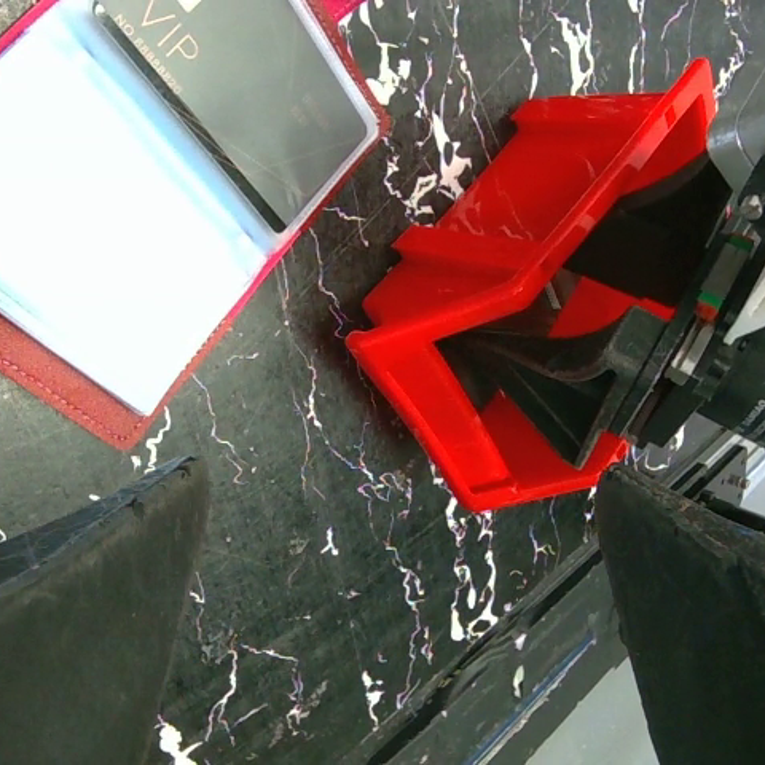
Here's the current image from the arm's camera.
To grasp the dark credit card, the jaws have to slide left.
